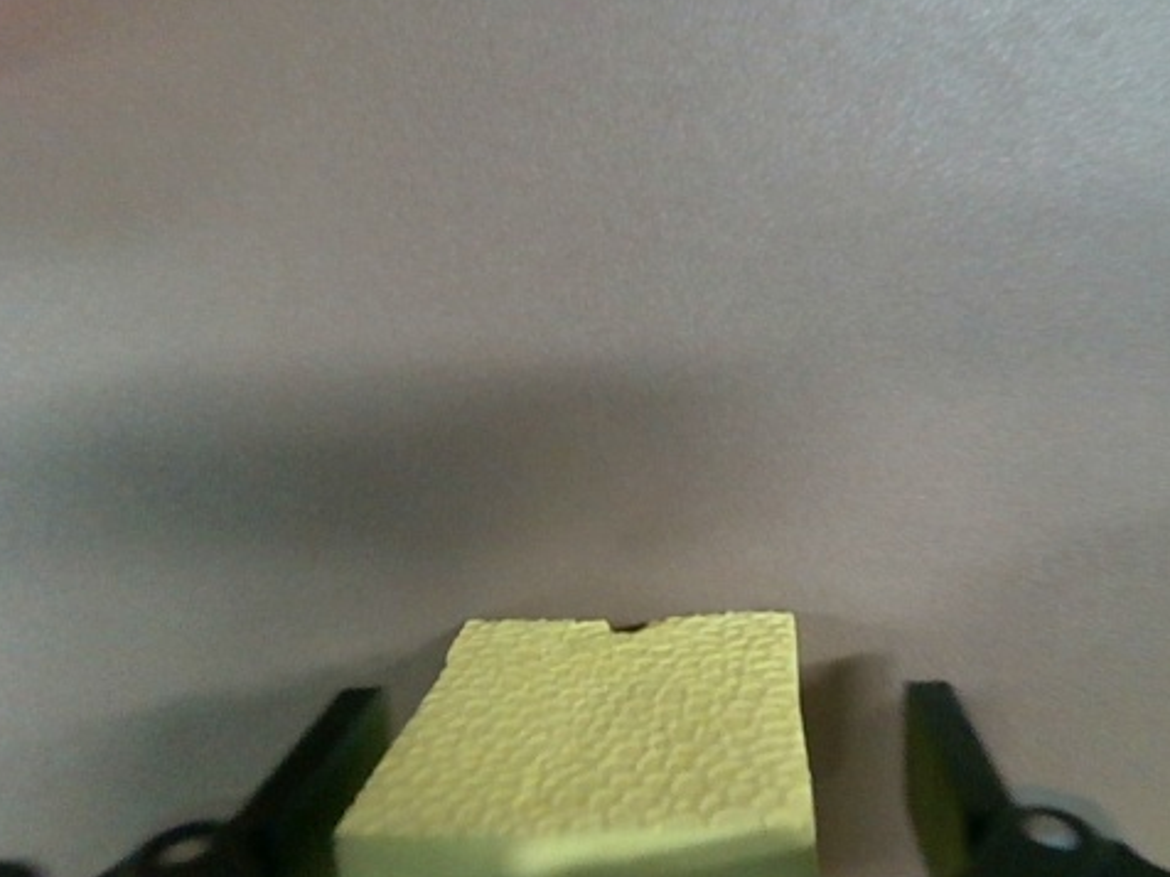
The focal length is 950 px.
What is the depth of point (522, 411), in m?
0.163
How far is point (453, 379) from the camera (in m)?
0.163
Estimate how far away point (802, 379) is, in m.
0.161
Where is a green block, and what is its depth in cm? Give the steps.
Position in the image: (591, 784)
Edge pixels: (372, 778), (807, 778)
Size in the image = 807 - 372 = 435 px
True size ≈ 5.4 cm
Distance from the camera = focal length × true size / size in the image = 950 × 5.4 / 435 = 11.8 cm
